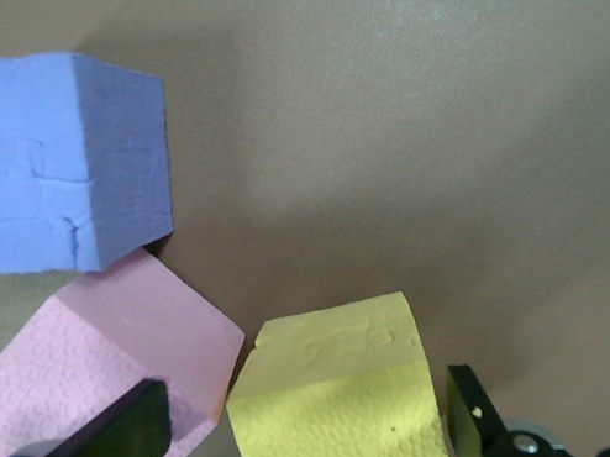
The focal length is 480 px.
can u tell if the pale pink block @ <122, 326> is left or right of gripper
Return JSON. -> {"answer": "left"}
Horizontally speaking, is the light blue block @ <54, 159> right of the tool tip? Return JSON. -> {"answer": false}
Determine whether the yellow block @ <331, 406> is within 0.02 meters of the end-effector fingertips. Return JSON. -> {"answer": false}
